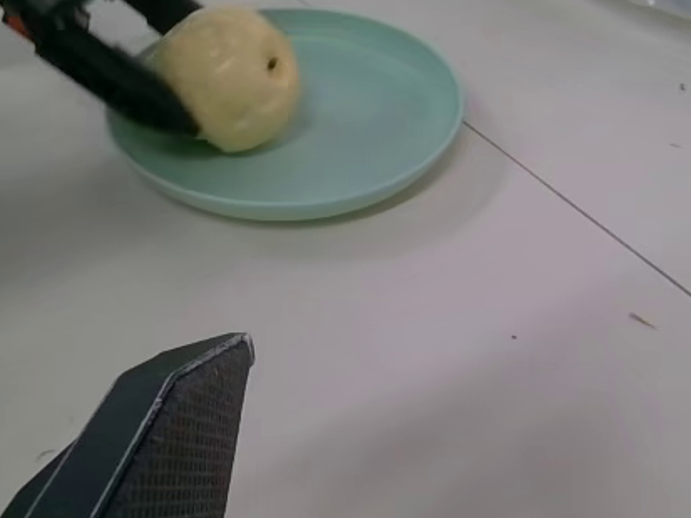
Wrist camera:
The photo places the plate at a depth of 0.392 m.
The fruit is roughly 0.061 m across.
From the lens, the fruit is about 0.310 m away.
